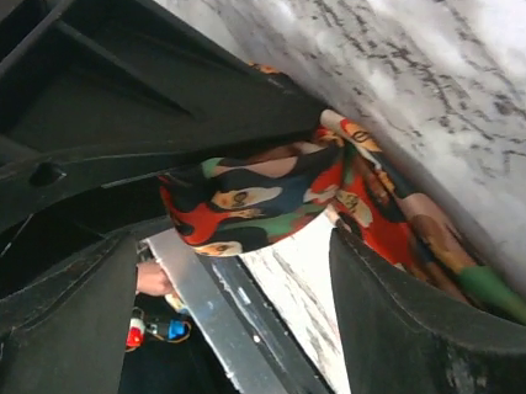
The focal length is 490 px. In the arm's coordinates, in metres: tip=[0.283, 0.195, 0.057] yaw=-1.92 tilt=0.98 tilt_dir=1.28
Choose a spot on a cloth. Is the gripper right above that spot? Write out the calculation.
Cloth: pixel (230, 207)
Spot straight below the gripper: (344, 173)
Error right in the picture ≈ -0.003 m
Error up in the picture ≈ 0.012 m, ignoring height (the point only appears below the landing spot because of the viewpoint)
Picture right, in the arm's axes = (cos(yaw), sin(yaw)) = (cos(-1.92), sin(-1.92)) = (-0.342, -0.940)
Picture up, in the arm's axes = (-sin(yaw), cos(yaw)) = (0.940, -0.342)
Move = error right · picture right + error up · picture up = -0.003 · (-0.342, -0.940) + 0.012 · (0.940, -0.342) = (0.012, -0.001) m
Target = tip + move = (0.283, 0.195) + (0.012, -0.001) = (0.295, 0.194) m
Distance to move = √(0.012² + (-0.001)²) = 0.012 m
Lined up (within 0.02 m)? 0.012 < 0.02, so yes
